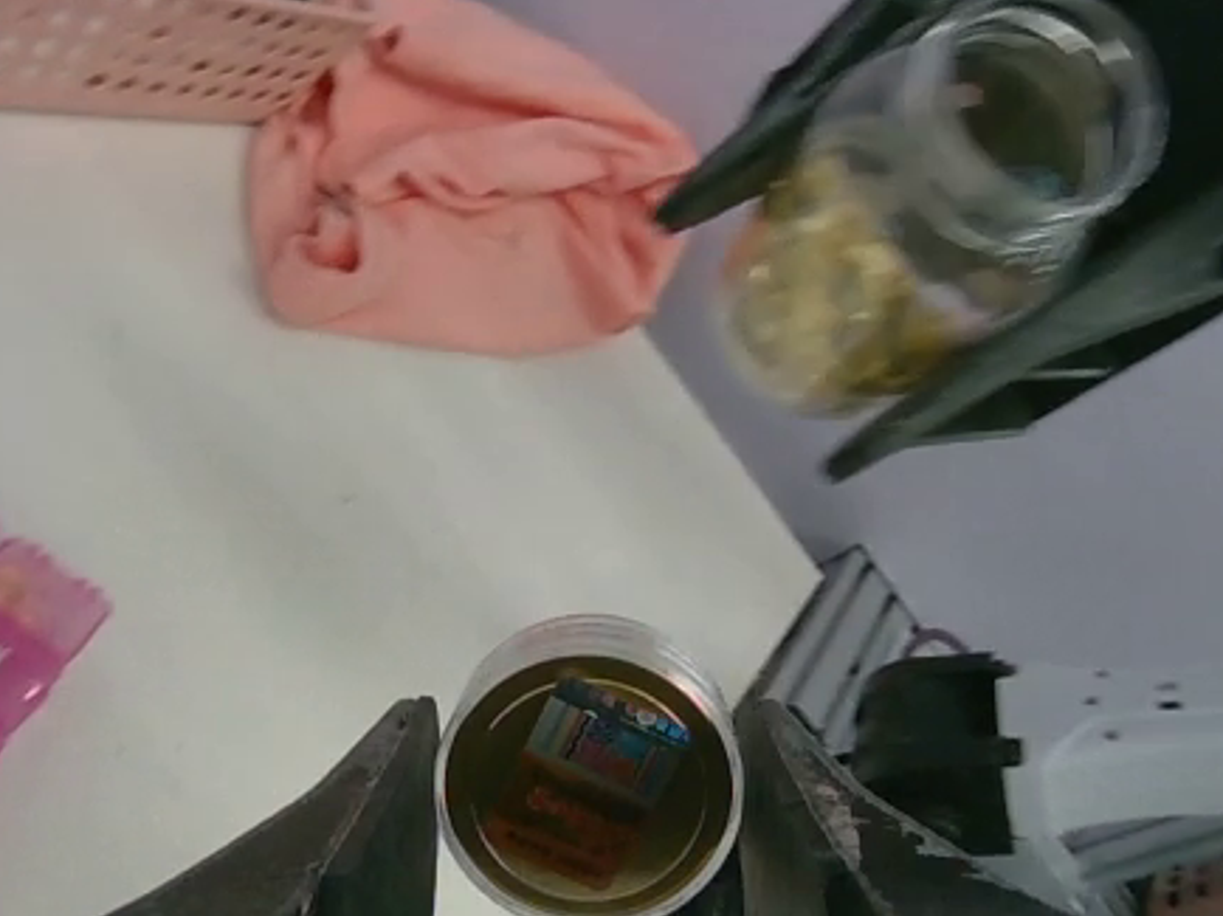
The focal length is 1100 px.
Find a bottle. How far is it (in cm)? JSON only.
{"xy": [942, 195], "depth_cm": 15.6}
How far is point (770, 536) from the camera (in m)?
0.728
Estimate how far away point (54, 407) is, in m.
0.399
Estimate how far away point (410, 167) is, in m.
0.558
